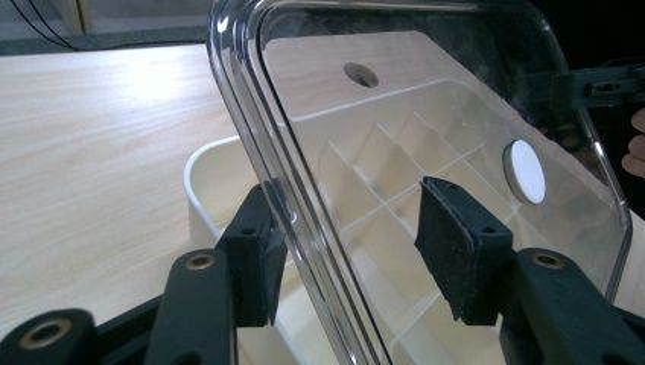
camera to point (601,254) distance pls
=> 9 inches
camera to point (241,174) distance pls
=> 8 inches
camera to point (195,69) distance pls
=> 12 inches
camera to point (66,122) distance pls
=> 9 inches
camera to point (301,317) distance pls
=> 8 inches
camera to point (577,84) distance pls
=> 8 inches
